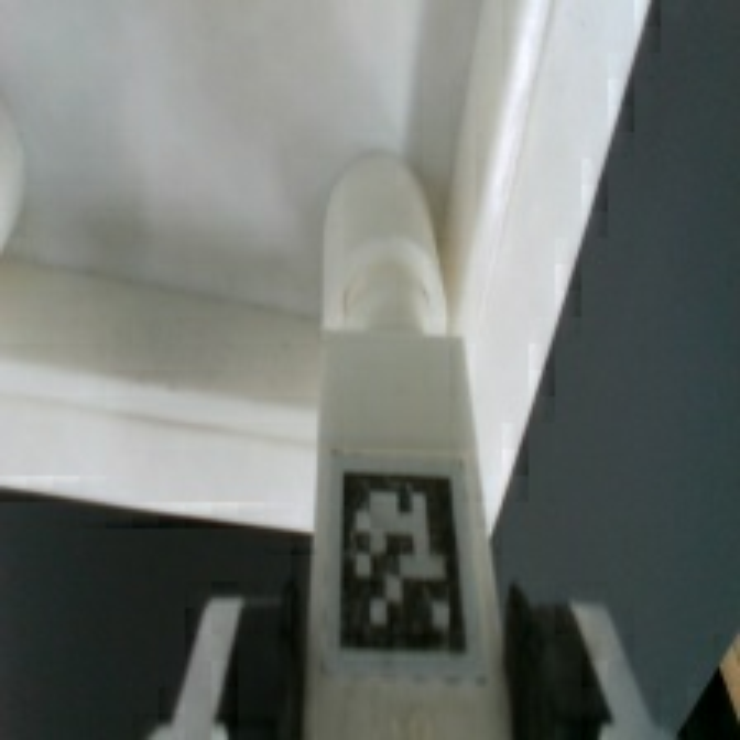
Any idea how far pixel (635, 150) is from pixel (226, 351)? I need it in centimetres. 12.6 cm
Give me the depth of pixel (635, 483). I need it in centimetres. 20.9 cm
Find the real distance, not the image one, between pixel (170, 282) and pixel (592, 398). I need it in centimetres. 14.7 cm
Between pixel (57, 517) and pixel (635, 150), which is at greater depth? pixel (57, 517)
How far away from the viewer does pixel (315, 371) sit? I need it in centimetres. 15.8 cm
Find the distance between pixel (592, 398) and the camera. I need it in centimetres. 19.1 cm
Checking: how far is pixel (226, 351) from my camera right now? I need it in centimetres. 15.4 cm
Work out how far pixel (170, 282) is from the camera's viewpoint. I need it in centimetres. 16.0 cm
